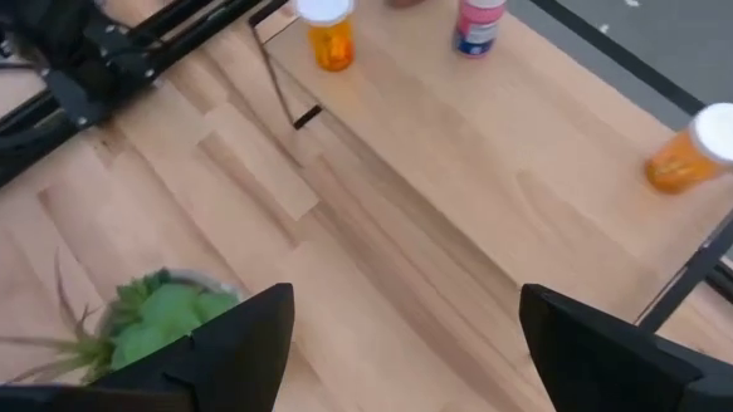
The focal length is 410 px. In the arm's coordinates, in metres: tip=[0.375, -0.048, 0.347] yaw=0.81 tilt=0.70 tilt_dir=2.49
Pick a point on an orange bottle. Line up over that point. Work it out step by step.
Orange bottle: at (723, 140)
Spot straight below the gripper: (413, 353)
Offset right in the image: about 0.213 m
Offset up in the image: about 0.128 m
Image right, in the arm's axes = (cos(yaw), sin(yaw)) = (cos(0.81), sin(0.81)) = (0.689, 0.724)
Image up, in the arm's axes = (-sin(yaw), cos(yaw)) = (-0.724, 0.689)
Move = offset right * image right + offset up * image up = 0.213 * (0.689, 0.724) + 0.128 * (-0.724, 0.689) = (0.054, 0.242) m
Target = tip + move = (0.375, -0.048) + (0.054, 0.242) = (0.429, 0.194) m
Distance to move = sqrt(0.054^2 + 0.242^2) = 0.248 m
Lined up to begin with (within 0.02 m)? 0.248 >= 0.02, so no
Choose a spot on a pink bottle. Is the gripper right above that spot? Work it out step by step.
Pink bottle: at (472, 38)
Spot straight below the gripper: (413, 353)
Offset right in the image: about 0.060 m
Offset up in the image: about 0.257 m
Image right, in the arm's axes = (cos(yaw), sin(yaw)) = (cos(0.81), sin(0.81)) = (0.689, 0.724)
Image up, in the arm's axes = (-sin(yaw), cos(yaw)) = (-0.724, 0.689)
Move = offset right * image right + offset up * image up = 0.060 * (0.689, 0.724) + 0.257 * (-0.724, 0.689) = (-0.145, 0.221) m
Target = tip + move = (0.375, -0.048) + (-0.145, 0.221) = (0.230, 0.173) m
Distance to move = sqrt((-0.145)^2 + 0.221^2) = 0.264 m
Lined up (within 0.02 m)? 0.264 >= 0.02, so no
